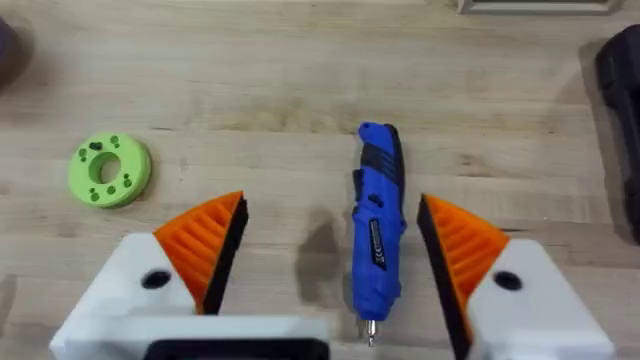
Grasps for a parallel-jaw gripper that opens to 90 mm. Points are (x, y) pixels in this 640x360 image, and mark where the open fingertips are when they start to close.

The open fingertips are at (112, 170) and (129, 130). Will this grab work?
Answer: Yes

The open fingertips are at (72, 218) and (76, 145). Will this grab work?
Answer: No

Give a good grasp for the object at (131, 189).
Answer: [[131, 209], [140, 135]]

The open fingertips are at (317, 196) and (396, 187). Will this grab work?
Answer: No

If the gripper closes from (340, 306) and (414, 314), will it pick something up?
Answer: No

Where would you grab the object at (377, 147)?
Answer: [[343, 215], [413, 218]]

